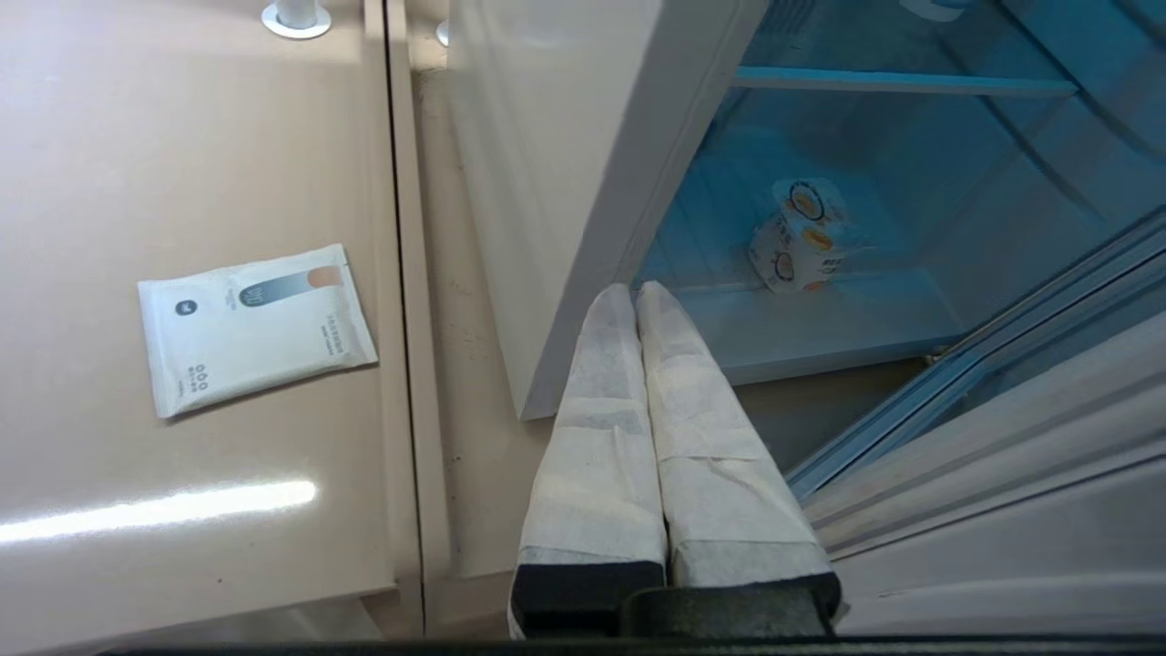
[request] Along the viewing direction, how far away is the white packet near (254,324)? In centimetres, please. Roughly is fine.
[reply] I'd say 39 cm.
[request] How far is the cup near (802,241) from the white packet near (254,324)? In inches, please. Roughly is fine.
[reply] Around 14 in, point to point.
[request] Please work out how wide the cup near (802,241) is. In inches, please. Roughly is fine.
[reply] I'd say 3 in.
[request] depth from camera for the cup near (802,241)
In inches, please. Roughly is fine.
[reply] Close to 15 in.
